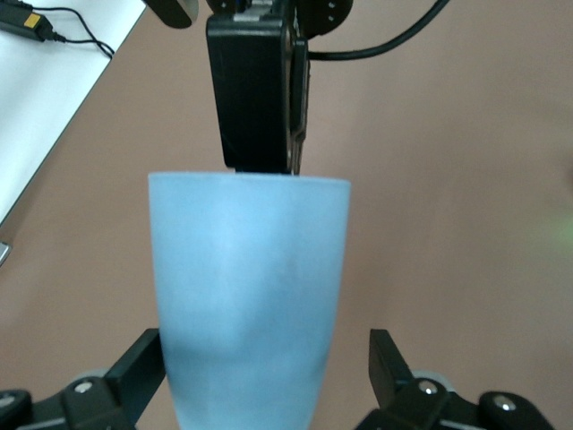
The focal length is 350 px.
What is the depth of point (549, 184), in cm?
63.2
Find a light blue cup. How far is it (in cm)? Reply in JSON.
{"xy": [247, 244], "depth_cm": 11.3}
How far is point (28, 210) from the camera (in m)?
0.584
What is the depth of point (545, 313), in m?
0.564
